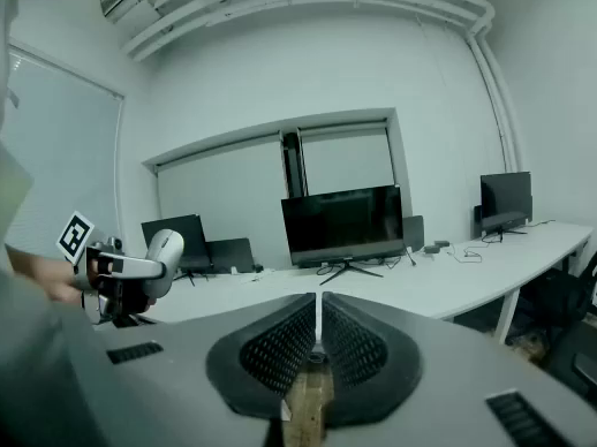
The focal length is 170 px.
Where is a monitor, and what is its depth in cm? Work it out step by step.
Location: (357, 225)
Edge pixels: (286, 233), (401, 219)
Apparent size = √((401 - 286)² + (233 - 219)²) = 116 px
Actual size ≈ 59.9 cm
Depth = focal length · actual size / apparent size = 170 · 59.9 / 116 = 87.8 cm
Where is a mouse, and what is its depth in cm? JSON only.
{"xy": [167, 244], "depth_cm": 21.5}
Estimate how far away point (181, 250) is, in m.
0.231
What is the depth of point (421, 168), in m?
1.093
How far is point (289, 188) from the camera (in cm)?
133.9
